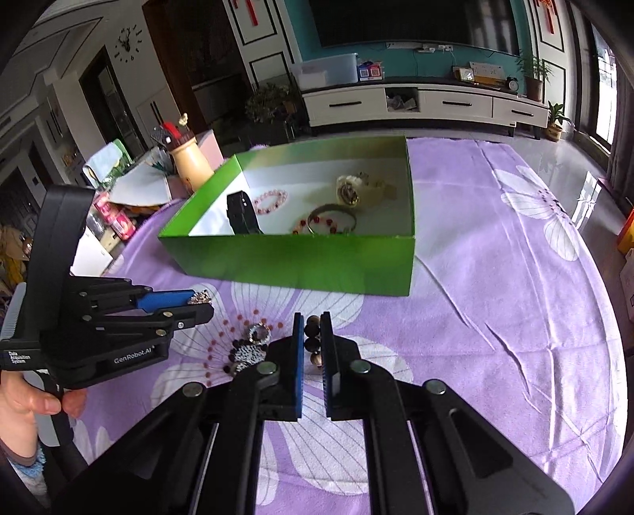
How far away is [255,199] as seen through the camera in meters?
0.390

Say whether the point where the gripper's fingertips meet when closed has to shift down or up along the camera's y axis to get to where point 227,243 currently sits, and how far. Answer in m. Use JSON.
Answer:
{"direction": "up", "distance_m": 0.050}

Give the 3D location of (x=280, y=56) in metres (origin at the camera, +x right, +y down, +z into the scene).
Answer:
(-0.273, -1.675, 1.502)

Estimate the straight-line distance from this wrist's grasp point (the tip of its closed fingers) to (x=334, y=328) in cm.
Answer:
8.5

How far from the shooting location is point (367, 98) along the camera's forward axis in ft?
4.721

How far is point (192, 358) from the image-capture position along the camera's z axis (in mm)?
214

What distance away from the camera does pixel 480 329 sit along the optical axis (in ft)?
0.546

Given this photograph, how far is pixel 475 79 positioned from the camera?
47.00 inches

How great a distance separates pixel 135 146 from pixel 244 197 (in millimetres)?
4077

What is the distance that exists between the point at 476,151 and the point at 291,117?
65.19 inches

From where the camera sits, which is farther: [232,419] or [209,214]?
[209,214]

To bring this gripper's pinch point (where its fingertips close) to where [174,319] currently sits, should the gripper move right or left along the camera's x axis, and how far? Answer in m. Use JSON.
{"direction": "left", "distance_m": 0.100}

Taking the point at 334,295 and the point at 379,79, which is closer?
the point at 334,295

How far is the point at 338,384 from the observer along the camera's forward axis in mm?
68

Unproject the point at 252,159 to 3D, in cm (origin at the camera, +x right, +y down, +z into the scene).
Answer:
(-10.1, -16.3, 37.4)

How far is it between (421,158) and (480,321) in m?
0.312

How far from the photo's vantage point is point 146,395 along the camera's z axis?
187 mm

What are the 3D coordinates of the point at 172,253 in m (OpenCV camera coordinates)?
(-0.174, -0.005, 0.268)

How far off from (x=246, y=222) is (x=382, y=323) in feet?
0.672

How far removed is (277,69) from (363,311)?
218.1 centimetres

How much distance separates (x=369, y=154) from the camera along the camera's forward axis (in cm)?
31.8

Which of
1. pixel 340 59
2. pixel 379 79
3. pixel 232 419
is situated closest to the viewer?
pixel 232 419

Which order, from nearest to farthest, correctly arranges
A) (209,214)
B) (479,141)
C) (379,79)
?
(209,214) → (479,141) → (379,79)

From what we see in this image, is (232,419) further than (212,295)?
No

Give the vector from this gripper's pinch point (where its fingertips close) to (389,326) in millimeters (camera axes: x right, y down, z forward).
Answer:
(64, 22, 66)

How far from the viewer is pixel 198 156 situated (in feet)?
1.375

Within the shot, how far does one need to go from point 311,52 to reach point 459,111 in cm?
124.5
